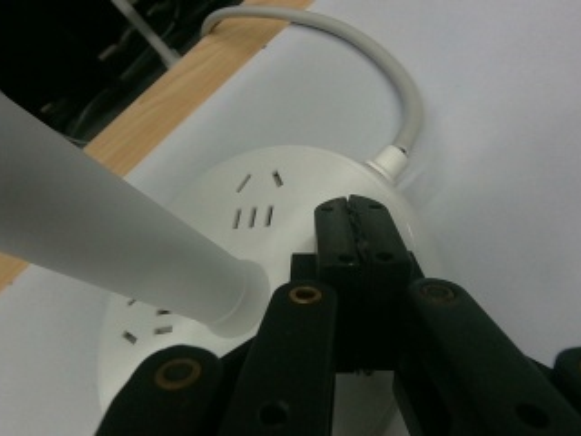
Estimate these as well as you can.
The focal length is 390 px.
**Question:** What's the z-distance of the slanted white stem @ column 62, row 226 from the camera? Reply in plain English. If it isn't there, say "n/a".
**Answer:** Approximately 69 millimeters.

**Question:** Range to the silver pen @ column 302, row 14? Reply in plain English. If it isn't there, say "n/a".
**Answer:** n/a

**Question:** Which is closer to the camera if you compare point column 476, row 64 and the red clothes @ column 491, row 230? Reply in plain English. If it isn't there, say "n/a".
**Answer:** n/a

